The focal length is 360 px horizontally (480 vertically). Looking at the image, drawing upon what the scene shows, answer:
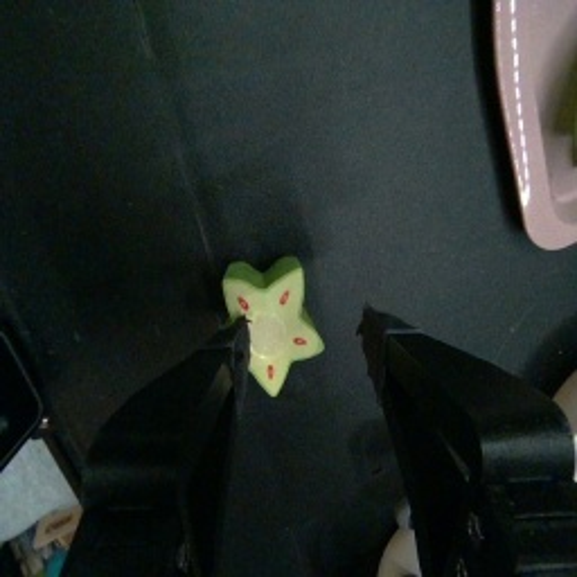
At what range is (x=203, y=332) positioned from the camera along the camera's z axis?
0.170 meters

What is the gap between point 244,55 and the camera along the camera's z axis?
14.0 centimetres

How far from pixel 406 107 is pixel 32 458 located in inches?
8.73

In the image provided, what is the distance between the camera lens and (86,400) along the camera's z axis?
0.569 feet

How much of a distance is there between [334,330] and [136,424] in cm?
11.6

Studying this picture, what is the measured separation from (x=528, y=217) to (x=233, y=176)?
0.456 ft

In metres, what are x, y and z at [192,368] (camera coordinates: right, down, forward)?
(-0.028, 0.018, 0.101)

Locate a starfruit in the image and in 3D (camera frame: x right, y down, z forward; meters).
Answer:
(276, 323), at (-0.006, 0.012, 0.149)

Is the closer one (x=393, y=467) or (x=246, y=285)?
(x=246, y=285)

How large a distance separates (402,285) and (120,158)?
5.30 inches

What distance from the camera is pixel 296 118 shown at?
0.149 meters

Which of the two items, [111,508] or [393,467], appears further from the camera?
[393,467]

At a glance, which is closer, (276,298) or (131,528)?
(131,528)

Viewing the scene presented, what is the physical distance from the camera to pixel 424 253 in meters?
0.172

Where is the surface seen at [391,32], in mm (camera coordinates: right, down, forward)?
(41, -78, 144)

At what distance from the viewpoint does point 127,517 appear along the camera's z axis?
6.9 centimetres

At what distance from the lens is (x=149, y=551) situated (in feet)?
0.214

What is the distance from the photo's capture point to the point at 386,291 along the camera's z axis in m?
0.175
